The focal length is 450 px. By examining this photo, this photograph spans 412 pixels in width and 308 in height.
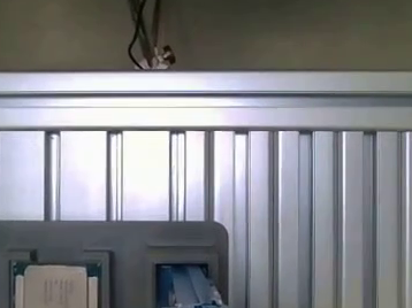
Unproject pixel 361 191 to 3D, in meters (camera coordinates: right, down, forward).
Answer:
(0.096, 0.024, 0.289)

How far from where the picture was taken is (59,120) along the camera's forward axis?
279mm

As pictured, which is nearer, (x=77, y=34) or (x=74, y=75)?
(x=74, y=75)

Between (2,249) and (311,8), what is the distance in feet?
3.57

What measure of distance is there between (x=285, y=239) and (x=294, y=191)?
30 mm

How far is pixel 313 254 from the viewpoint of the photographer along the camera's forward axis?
282mm

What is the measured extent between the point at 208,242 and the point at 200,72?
0.336 ft

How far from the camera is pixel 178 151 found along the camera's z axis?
284 mm

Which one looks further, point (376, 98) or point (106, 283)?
point (376, 98)

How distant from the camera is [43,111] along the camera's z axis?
0.917 ft

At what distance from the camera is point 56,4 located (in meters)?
1.15

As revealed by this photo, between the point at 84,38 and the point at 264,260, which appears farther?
the point at 84,38

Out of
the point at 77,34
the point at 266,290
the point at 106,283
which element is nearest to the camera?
the point at 106,283

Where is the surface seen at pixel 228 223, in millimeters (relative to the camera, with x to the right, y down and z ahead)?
(14, 43, 280)

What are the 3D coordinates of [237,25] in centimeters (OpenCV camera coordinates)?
(7.6, -31.8, 116.9)

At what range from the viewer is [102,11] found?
115.7 centimetres

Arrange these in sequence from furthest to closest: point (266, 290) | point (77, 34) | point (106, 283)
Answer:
point (77, 34)
point (266, 290)
point (106, 283)

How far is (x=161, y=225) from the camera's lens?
270 mm

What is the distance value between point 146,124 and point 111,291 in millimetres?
104

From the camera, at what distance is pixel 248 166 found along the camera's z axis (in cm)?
28.5

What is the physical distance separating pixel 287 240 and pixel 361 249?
0.153 ft

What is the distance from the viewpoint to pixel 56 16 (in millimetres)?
1146

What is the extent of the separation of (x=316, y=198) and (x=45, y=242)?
0.17m
